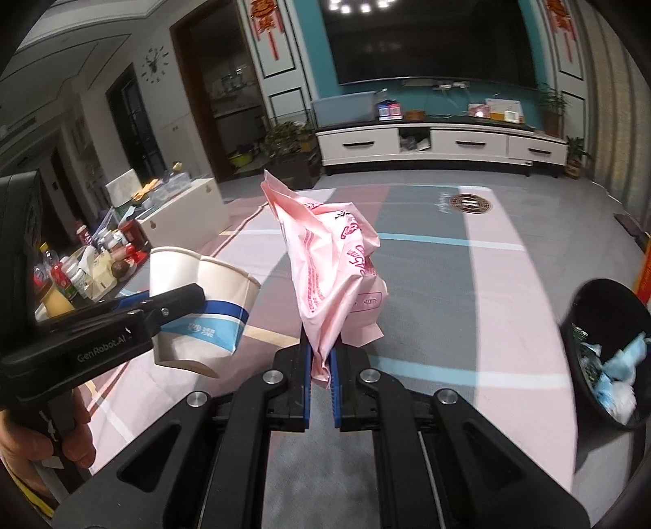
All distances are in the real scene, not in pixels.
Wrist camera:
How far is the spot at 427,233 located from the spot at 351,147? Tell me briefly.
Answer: About 158.6 cm.
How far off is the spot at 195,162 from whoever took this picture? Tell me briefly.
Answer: The camera is 258.0 cm from the spot at 195,162.
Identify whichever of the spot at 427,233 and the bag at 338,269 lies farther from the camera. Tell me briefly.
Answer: The farther one is the spot at 427,233.
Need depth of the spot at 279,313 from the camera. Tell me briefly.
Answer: 29.9 cm, roughly.
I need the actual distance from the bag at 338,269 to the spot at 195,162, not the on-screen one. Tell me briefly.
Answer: They're about 316.7 cm apart.
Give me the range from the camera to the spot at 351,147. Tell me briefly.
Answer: Estimated at 171.5 cm.
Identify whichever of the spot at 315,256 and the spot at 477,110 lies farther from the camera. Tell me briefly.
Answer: My answer is the spot at 477,110.
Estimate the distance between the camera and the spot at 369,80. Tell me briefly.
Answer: That's 154.2 cm.
